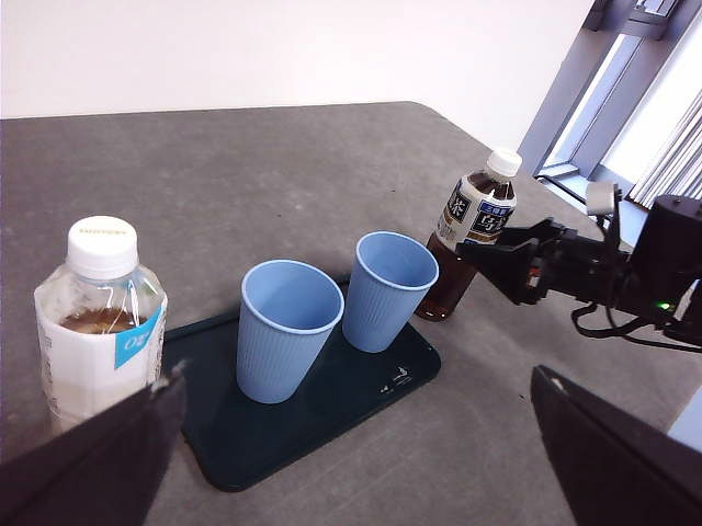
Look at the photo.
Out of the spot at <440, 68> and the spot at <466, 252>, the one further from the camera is the spot at <440, 68>.
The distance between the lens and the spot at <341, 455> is 429 mm.
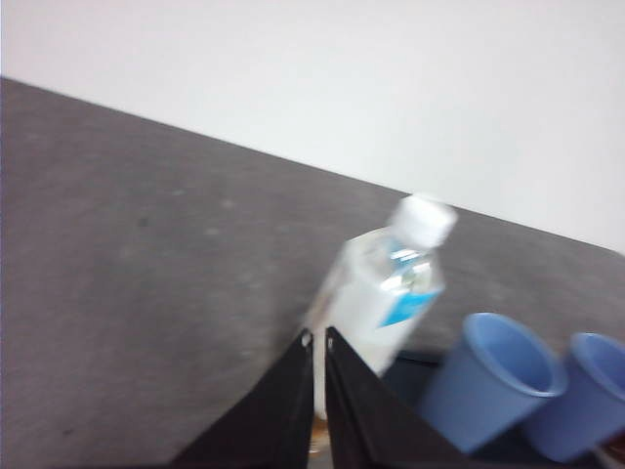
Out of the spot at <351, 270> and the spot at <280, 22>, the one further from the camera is the spot at <280, 22>.
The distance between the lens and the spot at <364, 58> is 694 mm.
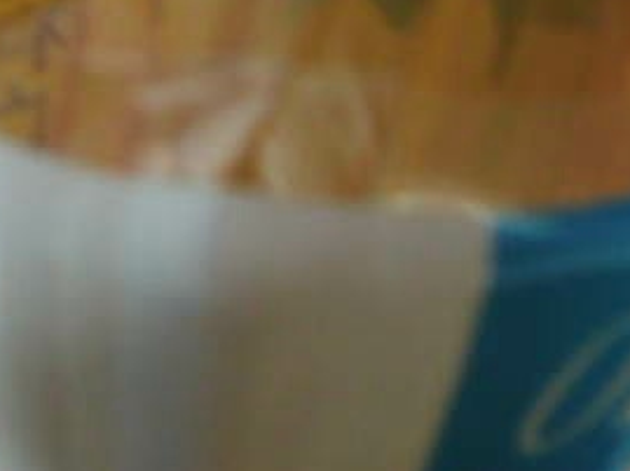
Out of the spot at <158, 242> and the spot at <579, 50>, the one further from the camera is the spot at <579, 50>.
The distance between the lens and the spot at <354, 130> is 223 mm.
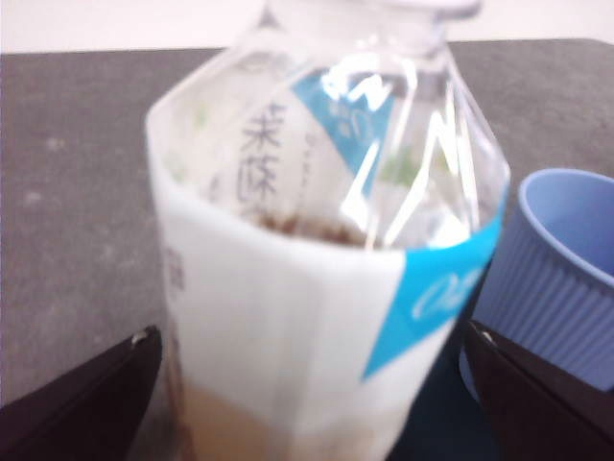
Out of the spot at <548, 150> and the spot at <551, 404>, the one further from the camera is the spot at <548, 150>.
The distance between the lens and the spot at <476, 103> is 546 mm.
